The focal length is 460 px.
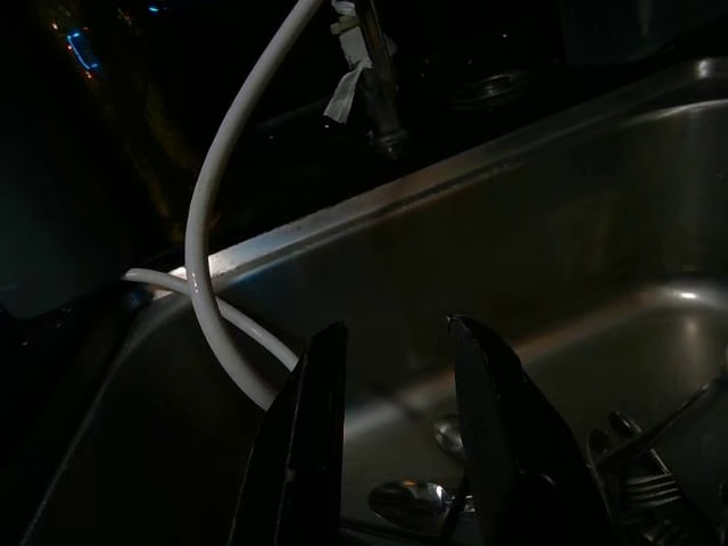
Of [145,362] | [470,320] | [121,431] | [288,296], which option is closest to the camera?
[470,320]

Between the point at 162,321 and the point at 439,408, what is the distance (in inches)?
10.50

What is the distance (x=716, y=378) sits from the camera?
383 millimetres

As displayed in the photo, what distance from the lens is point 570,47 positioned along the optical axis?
17.17 inches

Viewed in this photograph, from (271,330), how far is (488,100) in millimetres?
288

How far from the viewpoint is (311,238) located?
387 mm

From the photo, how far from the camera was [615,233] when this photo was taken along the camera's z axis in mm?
423

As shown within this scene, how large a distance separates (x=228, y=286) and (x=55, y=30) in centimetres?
21.7

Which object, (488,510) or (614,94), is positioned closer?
(488,510)

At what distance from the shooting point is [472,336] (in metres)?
0.095

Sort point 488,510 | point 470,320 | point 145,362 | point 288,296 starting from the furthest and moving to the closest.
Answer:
1. point 288,296
2. point 145,362
3. point 470,320
4. point 488,510

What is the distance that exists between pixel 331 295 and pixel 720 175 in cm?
33.5

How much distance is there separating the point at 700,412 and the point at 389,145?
0.343 metres

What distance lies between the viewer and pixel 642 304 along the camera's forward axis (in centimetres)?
44.3

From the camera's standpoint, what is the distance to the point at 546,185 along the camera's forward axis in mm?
396

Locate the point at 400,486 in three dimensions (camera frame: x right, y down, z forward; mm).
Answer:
(34, 190, 389)

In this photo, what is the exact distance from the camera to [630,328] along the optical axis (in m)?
0.437

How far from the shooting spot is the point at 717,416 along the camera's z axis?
363mm

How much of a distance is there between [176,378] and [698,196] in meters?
0.455

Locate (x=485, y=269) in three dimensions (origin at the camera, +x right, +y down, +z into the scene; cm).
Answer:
(11.2, 0.6, 41.8)

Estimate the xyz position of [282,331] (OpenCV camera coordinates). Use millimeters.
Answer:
(-69, 60, 402)

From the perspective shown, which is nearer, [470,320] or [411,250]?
[470,320]

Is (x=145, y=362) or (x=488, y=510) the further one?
(x=145, y=362)
